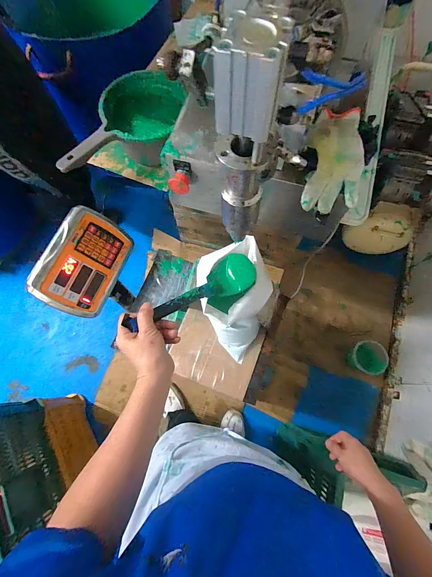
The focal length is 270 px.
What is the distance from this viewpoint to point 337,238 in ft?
4.247

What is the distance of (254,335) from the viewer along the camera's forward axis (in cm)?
70.6

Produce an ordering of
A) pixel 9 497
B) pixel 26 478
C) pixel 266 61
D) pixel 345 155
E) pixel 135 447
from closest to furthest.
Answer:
pixel 266 61 < pixel 135 447 < pixel 345 155 < pixel 9 497 < pixel 26 478

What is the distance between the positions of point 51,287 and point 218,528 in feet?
1.872

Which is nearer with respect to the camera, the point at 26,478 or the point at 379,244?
the point at 26,478

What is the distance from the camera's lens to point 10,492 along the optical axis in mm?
637

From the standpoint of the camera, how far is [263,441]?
3.674 feet

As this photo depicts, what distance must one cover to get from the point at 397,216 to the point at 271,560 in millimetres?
1256

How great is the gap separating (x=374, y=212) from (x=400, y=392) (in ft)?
2.496

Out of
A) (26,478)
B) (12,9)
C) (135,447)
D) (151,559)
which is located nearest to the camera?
(151,559)

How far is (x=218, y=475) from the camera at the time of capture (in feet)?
1.081

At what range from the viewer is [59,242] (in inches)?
24.61

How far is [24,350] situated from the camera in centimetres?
128.7

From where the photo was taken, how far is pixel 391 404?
3.771 feet

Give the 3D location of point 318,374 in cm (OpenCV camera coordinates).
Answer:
(44.9, 37.8, 119.7)

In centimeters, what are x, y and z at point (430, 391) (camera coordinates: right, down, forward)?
(77.2, 37.0, 98.2)

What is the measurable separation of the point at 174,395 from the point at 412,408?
926mm

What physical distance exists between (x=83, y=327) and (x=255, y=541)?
1.255 metres

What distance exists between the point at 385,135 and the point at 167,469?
136.9 centimetres

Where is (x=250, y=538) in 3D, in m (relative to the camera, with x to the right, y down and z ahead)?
(0.029, 0.207, 0.226)

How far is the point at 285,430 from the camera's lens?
3.692 feet

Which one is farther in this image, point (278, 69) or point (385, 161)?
point (385, 161)

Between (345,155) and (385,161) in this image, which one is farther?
(385,161)
